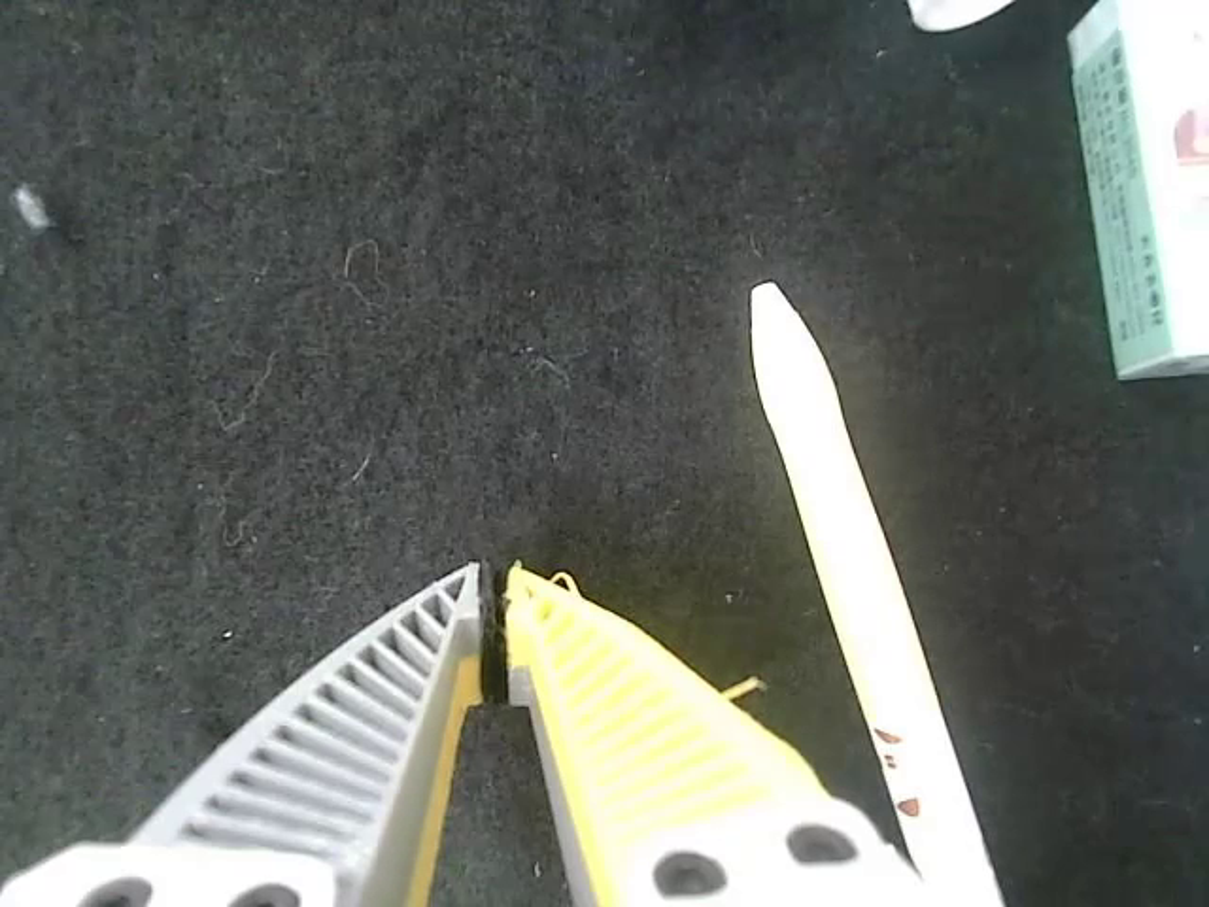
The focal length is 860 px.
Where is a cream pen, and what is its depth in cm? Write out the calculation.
Position in the image: (851, 548)
Opposite edges: (830, 612), (902, 588)
Size in pixels = √((902 − 830)² + (612 − 588)²) = 76 px
Physical size ≈ 1.3 cm
Distance = focal length × physical size ÷ size in pixels = 860 × 1.3 ÷ 76 = 14.7 cm
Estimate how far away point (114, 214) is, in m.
0.185
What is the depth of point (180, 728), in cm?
17.1
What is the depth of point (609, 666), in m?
0.109
